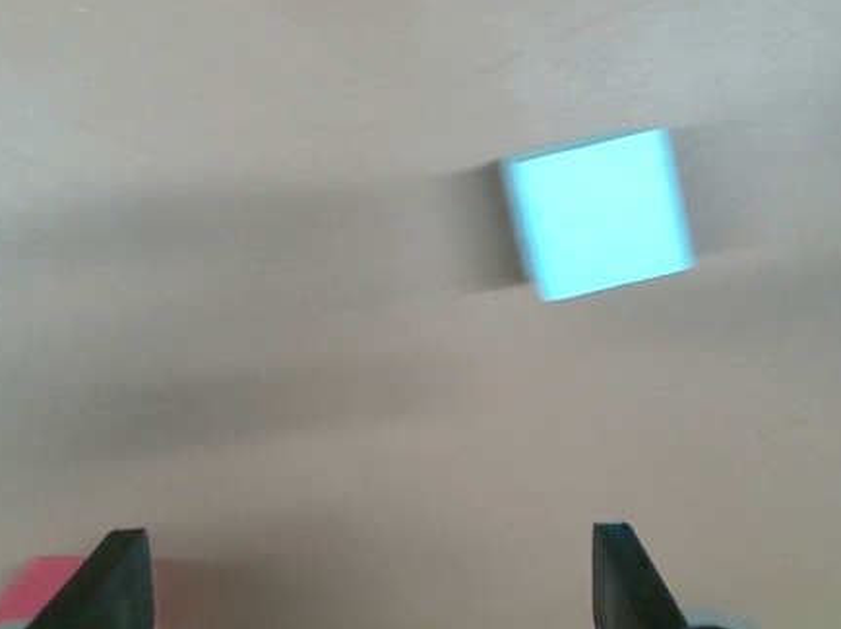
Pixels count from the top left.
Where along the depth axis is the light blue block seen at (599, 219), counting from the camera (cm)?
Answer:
30.1 cm
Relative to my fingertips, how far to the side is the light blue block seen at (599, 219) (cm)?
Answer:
right by 8.2 cm
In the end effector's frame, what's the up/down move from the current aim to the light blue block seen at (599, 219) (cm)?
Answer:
up by 6.1 cm
